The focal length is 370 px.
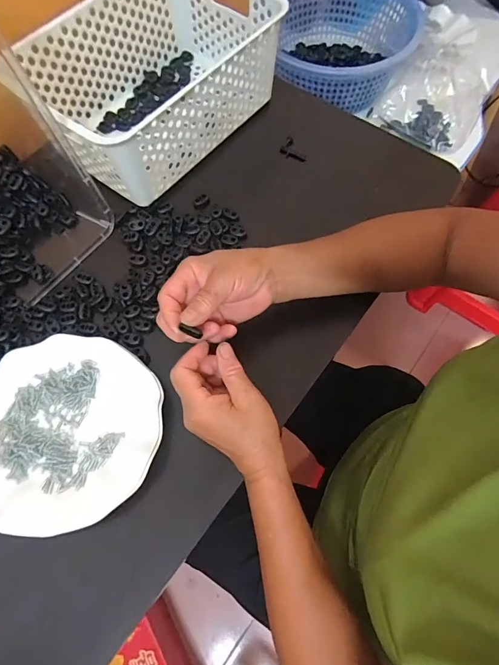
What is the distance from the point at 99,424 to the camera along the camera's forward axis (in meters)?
0.371

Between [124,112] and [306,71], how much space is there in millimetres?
280

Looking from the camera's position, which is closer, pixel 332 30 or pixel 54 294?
pixel 54 294

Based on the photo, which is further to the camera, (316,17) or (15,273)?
(316,17)

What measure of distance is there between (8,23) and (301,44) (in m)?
0.534

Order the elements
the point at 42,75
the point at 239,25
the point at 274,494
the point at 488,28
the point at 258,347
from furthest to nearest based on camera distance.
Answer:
the point at 488,28 → the point at 239,25 → the point at 42,75 → the point at 258,347 → the point at 274,494

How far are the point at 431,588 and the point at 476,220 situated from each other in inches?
12.31

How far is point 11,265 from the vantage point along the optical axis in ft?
1.464

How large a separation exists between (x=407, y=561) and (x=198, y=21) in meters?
0.706

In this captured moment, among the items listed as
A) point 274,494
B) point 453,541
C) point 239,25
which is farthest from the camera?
point 239,25

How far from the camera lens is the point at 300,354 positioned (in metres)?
0.429

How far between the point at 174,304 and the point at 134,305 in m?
0.116

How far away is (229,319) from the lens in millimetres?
373

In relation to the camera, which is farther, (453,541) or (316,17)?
(316,17)

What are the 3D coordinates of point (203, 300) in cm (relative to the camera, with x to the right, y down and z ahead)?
(-3.9, -2.6, 32.4)

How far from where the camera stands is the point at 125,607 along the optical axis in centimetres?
32.9

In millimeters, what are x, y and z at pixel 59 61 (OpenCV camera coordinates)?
(-236, -336, 493)

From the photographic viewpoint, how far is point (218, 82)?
0.447 metres

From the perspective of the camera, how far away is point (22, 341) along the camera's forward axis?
41.7 cm

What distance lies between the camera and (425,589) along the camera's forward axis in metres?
0.201

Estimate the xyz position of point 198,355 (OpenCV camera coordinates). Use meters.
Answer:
(-0.045, 0.022, 0.331)

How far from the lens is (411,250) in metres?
0.363

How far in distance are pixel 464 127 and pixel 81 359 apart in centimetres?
70.7
